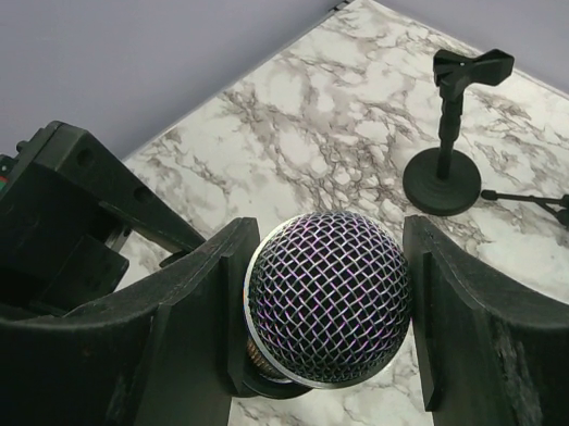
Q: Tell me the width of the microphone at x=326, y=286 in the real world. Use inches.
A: Best guess: 2 in.
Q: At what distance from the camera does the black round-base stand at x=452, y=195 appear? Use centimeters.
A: Estimated at 58 cm.
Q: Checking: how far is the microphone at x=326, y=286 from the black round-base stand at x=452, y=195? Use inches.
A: Looks like 20 in.
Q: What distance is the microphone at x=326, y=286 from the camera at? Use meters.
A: Around 0.11 m.
